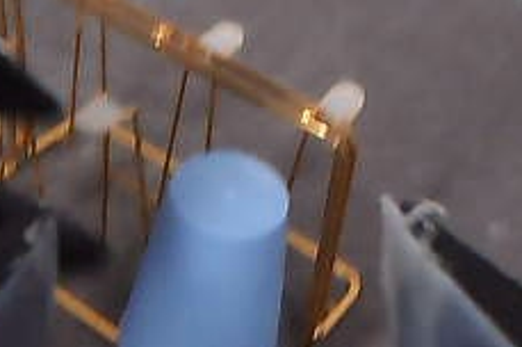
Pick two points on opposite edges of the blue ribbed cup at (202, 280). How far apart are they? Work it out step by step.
True size ~ 6.8 cm
Opposite edges: (137, 274), (280, 289)
Size in the image = sqrt((280 - 137)**2 + (289 - 274)**2) = 144 px
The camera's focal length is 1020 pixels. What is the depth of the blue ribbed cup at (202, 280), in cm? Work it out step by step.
Depth = focal length * true size / size in the image = 1020 * 6.8 / 144 = 48.2 cm
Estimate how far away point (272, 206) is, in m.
0.463
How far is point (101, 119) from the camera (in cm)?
50.6
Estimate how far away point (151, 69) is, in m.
0.749
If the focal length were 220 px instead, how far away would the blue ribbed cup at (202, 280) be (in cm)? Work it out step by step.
Depth = focal length * true size / size in the image = 220 * 6.8 / 144 = 10.4 cm
